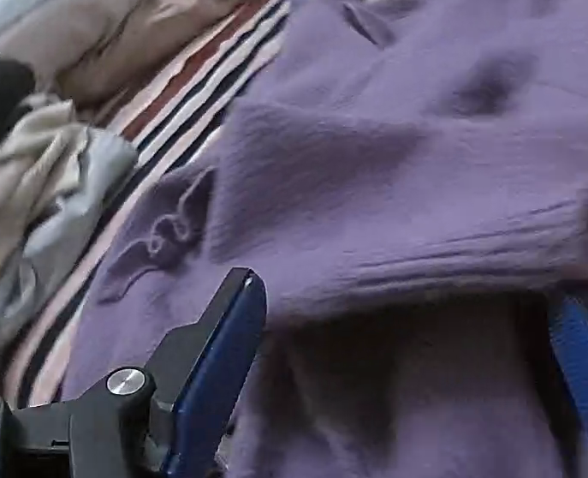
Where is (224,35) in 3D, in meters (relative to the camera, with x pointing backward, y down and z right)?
(-0.850, -0.340, -0.128)

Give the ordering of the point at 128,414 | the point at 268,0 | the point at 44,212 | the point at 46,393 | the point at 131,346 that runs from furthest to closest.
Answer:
the point at 268,0 > the point at 44,212 > the point at 46,393 > the point at 131,346 > the point at 128,414

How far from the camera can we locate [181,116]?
0.676 m

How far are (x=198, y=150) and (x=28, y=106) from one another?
0.233 metres

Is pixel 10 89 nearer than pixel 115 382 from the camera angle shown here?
No

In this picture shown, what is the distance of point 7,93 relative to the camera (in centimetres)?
55.4

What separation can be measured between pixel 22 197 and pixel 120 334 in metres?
0.294

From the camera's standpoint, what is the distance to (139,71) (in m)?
0.943

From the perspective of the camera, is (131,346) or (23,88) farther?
(23,88)

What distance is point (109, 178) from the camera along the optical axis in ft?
1.901

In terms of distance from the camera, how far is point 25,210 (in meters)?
0.541

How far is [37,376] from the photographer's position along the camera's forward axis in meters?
0.435

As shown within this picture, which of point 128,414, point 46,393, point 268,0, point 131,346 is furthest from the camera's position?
point 268,0

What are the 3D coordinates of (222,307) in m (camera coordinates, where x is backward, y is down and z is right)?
(-0.105, 0.014, -0.014)

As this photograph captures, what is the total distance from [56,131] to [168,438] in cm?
58.3

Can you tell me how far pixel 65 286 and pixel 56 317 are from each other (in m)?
0.043

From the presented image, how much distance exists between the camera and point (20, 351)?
48.2 centimetres

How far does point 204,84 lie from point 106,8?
12.42 inches

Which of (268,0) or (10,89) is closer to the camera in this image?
(10,89)

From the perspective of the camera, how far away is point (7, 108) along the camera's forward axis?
21.67 inches

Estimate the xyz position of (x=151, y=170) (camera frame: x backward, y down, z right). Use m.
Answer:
(-0.601, -0.075, -0.169)

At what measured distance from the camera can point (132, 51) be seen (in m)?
0.910

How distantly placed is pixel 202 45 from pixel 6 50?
35.3 cm
